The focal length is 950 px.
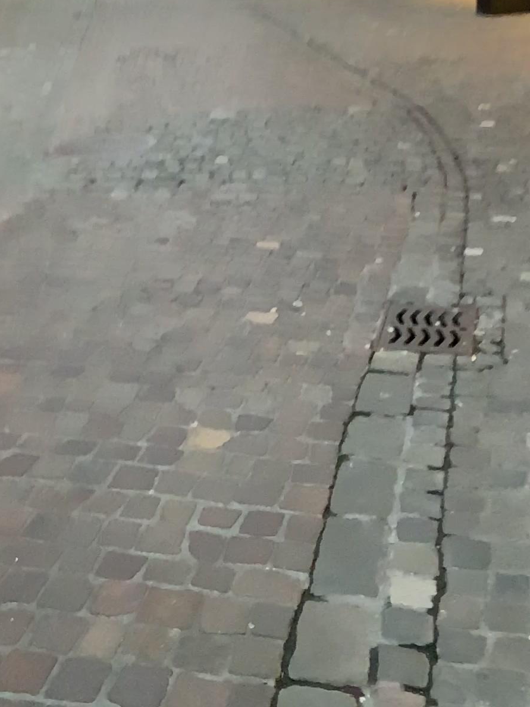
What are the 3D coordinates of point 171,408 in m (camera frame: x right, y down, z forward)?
(-0.27, 0.16, 2.74)

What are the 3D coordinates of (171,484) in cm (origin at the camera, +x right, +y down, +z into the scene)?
(-23, 32, 238)

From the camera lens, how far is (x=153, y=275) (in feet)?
12.4

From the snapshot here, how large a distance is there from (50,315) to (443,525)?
175cm

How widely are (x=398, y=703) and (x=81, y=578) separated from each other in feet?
2.35

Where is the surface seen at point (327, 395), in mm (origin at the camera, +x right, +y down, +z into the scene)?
(184, 122, 2807)

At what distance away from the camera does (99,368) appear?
2.99m

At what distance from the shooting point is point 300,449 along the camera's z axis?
8.30 ft

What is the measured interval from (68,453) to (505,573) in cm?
115

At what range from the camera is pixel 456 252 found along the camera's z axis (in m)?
3.95

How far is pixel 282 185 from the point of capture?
4.72m

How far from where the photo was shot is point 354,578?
205 centimetres

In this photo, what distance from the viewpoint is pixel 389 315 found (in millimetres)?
3369

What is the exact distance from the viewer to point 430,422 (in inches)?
105

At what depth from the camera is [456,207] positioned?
14.5 ft
